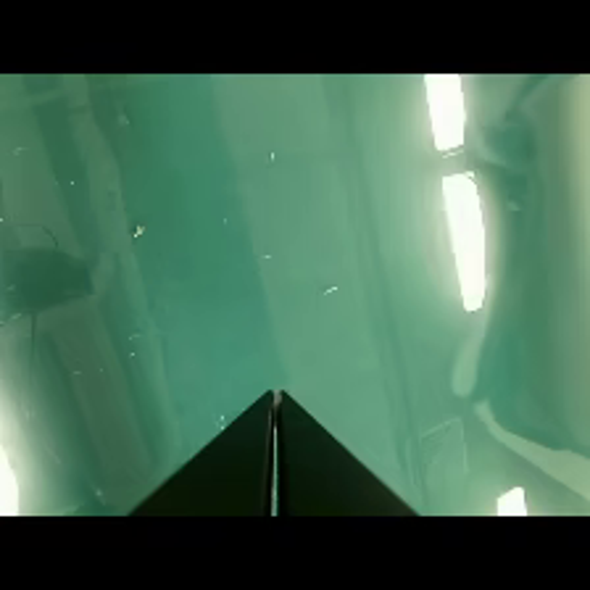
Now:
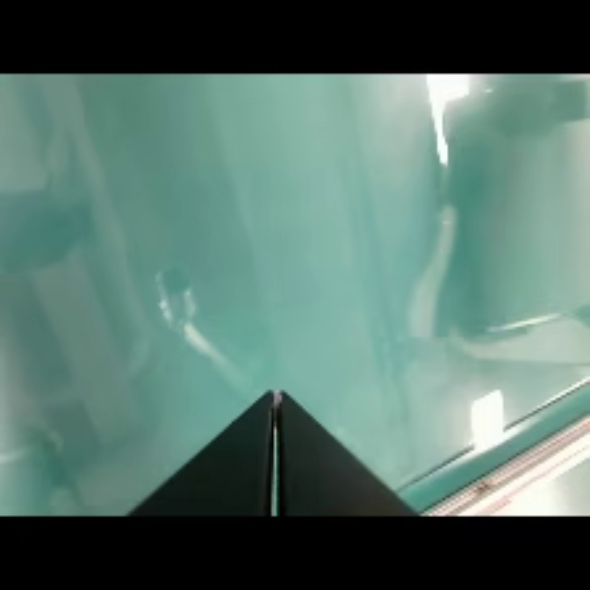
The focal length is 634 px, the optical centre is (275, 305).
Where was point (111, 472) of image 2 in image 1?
out of view
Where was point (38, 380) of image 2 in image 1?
out of view
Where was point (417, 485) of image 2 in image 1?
out of view
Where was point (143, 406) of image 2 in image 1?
out of view
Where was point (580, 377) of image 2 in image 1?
out of view
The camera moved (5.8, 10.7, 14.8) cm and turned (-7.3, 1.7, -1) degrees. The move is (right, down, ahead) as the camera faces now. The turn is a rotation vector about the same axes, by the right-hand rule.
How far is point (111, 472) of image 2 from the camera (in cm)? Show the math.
In image 1: out of view, so can't triangulate
Estimated depth ≈ 34.0 cm
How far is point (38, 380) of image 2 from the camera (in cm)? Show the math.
In image 1: out of view, so can't triangulate
Estimated depth ≈ 30.9 cm
